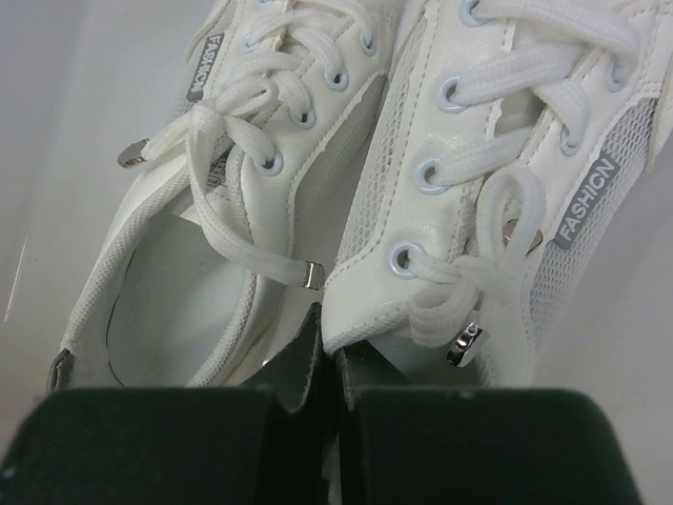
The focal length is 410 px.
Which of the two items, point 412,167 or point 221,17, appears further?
point 221,17

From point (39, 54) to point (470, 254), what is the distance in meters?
0.208

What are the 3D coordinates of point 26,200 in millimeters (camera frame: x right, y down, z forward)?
(-144, -25, 191)

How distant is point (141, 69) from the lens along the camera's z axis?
0.192 meters

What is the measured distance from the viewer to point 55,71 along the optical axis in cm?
18.7

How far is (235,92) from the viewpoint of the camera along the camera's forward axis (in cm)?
10.7

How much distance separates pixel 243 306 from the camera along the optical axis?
12.5cm

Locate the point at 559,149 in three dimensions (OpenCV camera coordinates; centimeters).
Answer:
(5.2, -2.4, 9.4)

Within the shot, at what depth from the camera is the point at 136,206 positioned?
12.1cm

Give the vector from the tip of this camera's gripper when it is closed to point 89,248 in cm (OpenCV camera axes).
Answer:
(-11.4, -2.3, 4.4)

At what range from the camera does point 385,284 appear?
0.312 ft

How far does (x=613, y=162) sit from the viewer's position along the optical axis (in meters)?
0.101

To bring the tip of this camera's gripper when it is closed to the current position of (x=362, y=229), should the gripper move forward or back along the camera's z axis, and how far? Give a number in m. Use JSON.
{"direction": "back", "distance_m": 0.047}

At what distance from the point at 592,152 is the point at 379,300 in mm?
62

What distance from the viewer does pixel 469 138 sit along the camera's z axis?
9.3cm

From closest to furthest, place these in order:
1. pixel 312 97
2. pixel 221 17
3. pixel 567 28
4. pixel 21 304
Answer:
pixel 567 28 → pixel 312 97 → pixel 221 17 → pixel 21 304

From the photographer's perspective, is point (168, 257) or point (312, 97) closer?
point (312, 97)

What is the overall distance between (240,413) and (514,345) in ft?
0.280

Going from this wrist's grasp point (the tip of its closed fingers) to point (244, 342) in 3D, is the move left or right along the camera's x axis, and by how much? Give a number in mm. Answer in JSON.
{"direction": "left", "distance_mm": 27}

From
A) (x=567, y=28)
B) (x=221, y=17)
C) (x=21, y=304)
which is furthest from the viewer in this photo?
(x=21, y=304)

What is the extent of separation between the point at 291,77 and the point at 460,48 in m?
0.051

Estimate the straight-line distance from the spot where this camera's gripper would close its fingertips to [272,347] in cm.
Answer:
6.0

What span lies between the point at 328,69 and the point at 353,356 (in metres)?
0.088

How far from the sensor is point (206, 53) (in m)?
0.140

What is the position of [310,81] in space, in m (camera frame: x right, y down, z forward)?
(-0.007, -0.053, 0.126)

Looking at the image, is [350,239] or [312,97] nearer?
[350,239]

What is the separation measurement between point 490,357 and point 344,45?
10.3 cm
